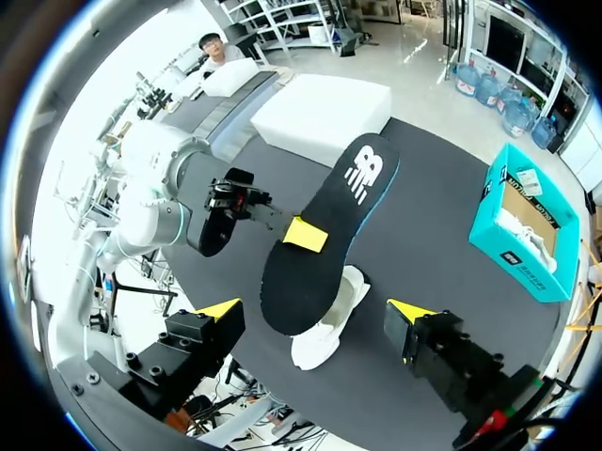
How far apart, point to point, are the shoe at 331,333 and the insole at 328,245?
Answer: Approx. 25.4 centimeters.
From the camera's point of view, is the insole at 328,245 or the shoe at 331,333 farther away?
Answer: The shoe.
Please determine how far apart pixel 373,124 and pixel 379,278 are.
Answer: Approx. 43.0 centimeters.
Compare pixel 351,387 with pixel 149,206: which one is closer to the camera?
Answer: Pixel 149,206.
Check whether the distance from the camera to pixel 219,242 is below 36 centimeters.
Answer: Yes.
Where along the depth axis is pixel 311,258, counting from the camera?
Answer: Approx. 20.7 centimeters.
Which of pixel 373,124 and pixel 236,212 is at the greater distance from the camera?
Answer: Pixel 373,124.
